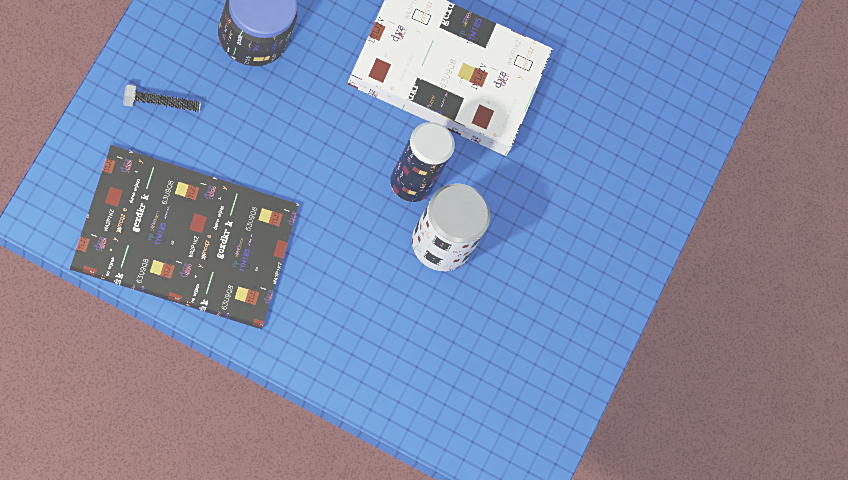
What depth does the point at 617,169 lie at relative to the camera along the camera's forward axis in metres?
3.25

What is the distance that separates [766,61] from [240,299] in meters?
0.76

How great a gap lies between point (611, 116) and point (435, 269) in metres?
0.32

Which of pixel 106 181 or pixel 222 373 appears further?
pixel 222 373

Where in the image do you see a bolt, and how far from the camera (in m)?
[158,99], 3.140 m

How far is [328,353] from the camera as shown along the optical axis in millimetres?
3092

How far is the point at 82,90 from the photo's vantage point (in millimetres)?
3144

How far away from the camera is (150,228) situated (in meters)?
3.09

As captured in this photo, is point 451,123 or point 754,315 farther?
point 754,315

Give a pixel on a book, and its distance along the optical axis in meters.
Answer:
[451, 69], 3.218 meters

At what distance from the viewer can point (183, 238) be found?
3089mm

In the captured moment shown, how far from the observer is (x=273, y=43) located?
10.294 ft

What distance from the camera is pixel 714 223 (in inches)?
157.45

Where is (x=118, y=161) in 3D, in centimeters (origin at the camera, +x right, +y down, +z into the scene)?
(-36.2, -9.3, 310.6)

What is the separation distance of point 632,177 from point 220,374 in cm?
79.9

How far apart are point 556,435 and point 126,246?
0.56 m

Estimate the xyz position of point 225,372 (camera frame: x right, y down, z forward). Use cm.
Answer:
(-28.5, 19.0, 376.4)

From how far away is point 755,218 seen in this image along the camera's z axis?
401.6 centimetres
